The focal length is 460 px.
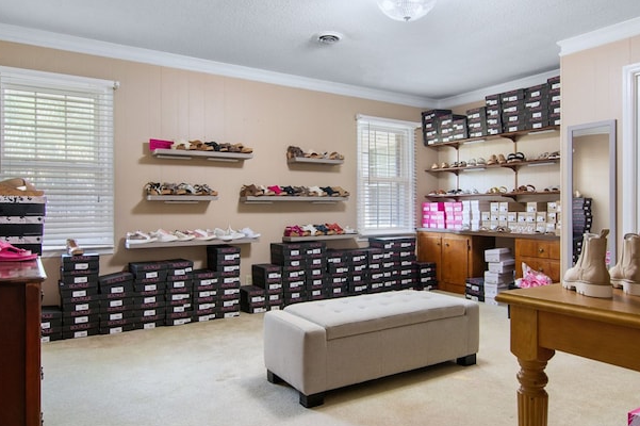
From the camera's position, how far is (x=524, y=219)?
5.42 m

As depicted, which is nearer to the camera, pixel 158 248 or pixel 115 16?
pixel 115 16

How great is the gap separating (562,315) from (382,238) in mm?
5107

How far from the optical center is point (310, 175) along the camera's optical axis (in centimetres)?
594

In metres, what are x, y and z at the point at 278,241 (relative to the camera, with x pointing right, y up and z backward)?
(-0.51, -0.35, -5.64)

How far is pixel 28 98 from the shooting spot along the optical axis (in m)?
4.27

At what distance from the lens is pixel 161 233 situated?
15.3ft

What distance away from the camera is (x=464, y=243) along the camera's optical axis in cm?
595

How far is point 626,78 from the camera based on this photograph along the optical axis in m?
4.08

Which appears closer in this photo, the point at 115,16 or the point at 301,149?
the point at 115,16

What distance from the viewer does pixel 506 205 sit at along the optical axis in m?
5.68

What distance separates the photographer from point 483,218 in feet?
19.3

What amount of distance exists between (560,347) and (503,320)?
351cm

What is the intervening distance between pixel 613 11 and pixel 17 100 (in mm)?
5292

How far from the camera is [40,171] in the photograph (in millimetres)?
4327

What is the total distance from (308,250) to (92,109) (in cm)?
269

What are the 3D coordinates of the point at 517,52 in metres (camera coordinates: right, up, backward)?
(2.09, 1.70, -4.82)

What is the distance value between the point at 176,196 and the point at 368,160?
9.38 feet

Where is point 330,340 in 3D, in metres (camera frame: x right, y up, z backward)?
(0.06, -0.76, -2.73)

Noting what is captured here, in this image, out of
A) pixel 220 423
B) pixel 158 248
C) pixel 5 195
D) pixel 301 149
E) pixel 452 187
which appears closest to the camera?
pixel 220 423

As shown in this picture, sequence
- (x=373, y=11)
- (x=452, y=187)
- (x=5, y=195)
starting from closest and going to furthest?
(x=5, y=195) < (x=373, y=11) < (x=452, y=187)

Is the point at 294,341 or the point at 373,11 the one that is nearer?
the point at 294,341

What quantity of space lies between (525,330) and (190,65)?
4575 mm
